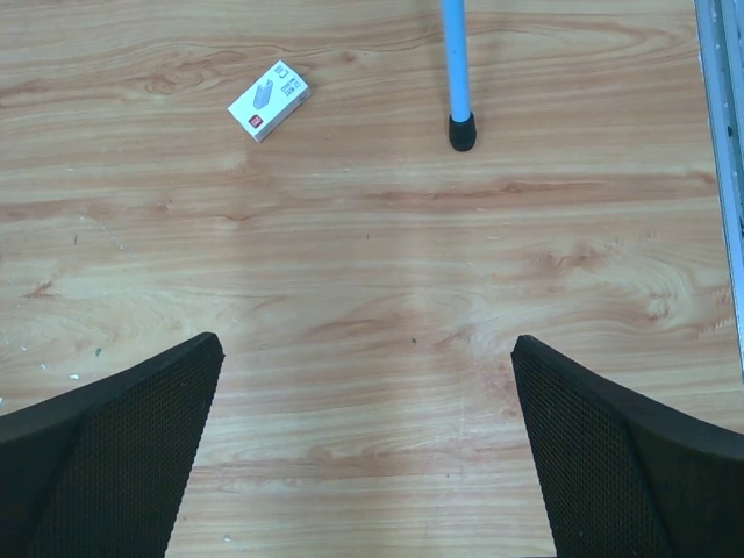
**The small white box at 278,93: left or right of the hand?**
From what I can see, left.

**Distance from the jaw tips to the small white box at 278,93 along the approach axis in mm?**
255 mm more.

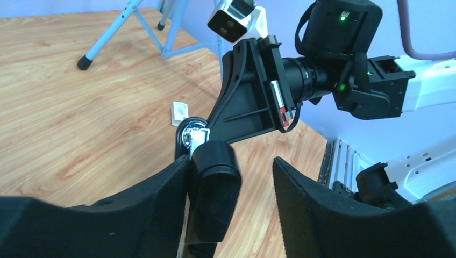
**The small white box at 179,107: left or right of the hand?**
From what I can see, left.

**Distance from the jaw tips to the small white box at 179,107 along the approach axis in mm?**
261 mm more.

